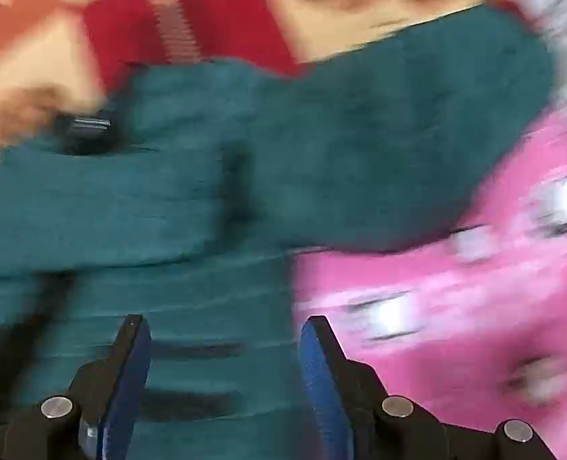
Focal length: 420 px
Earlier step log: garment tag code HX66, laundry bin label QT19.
Say which is more distant from the camera: point (114, 373) or the dark green quilted puffer jacket at (188, 215). Reply in plain English.
Between point (114, 373) and the dark green quilted puffer jacket at (188, 215), the greater distance from the camera belongs to the dark green quilted puffer jacket at (188, 215).

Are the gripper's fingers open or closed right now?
The gripper is open, with a clear gap between its fingers.

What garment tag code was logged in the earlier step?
The garment tag code was HX66.

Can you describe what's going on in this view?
A dark green padded garment is spread out beneath a two-fingered gripper, with one sleeve stretching toward the upper right. Bright pink fabric with pale patches lies on the right, and a red and tan patterned surface shows along the top. The picture is rather blurry.

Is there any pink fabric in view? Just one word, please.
Yes

How far away from the viewer does the point at (520, 316) sit in centimeters? Reply in plain English.
The camera sees the point at (520, 316) at a depth of 25.7 centimeters.

